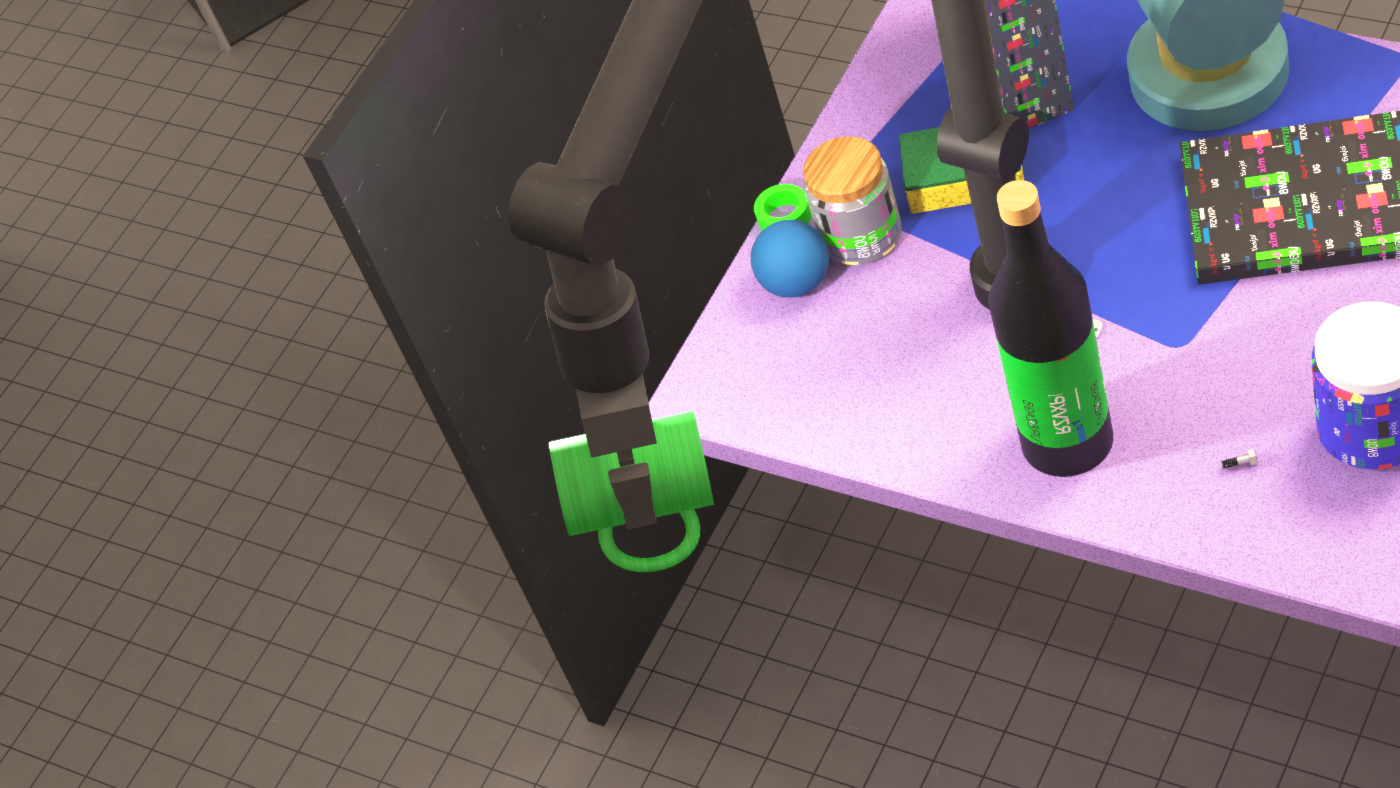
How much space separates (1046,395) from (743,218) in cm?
85.0

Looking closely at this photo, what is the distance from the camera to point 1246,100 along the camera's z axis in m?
2.313

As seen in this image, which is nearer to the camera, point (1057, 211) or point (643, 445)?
point (643, 445)

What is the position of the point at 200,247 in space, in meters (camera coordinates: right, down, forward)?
(-0.653, -0.192, 3.456)

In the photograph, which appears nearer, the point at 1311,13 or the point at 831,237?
the point at 831,237

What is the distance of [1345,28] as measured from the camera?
322.9 centimetres

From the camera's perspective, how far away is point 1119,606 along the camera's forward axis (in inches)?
110.04

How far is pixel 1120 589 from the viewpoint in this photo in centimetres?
280.8

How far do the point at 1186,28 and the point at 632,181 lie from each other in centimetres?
62.2

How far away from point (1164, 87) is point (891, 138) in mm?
253

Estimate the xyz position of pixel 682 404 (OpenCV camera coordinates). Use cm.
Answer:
(-1.5, 0.9, 228.7)

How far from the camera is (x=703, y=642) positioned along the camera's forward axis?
2889mm

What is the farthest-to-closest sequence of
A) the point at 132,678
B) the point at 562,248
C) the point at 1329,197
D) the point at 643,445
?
1. the point at 132,678
2. the point at 1329,197
3. the point at 643,445
4. the point at 562,248

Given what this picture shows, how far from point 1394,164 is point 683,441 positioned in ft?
2.563

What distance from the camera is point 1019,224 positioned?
76.51 inches

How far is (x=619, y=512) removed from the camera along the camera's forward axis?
1.803m

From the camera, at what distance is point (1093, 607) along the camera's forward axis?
2802 millimetres

